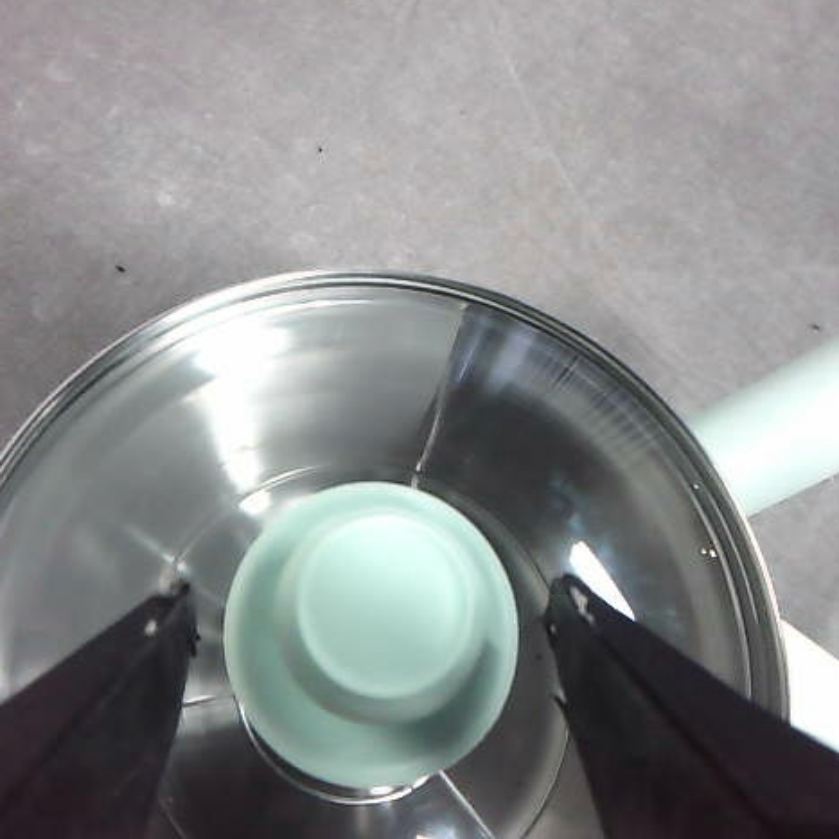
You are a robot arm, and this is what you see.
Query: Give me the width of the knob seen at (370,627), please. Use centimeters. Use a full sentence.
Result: A gripper closing on the knob seen at (370,627) needs an opening of about 4.9 centimeters.
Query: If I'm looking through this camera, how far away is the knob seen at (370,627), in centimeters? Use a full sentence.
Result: The knob seen at (370,627) appears at a camera distance of 11.5 centimeters.
